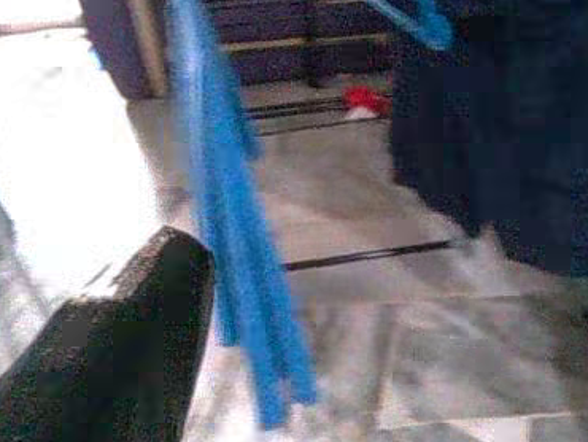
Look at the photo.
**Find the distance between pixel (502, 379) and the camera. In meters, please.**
1.018 meters

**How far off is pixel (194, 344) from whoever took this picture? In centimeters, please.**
8.9 centimeters

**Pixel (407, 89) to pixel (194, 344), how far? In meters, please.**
0.790 meters

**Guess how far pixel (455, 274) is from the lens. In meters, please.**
1.239 meters

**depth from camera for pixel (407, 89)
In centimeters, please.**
83.8 centimeters

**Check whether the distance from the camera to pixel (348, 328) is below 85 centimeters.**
No

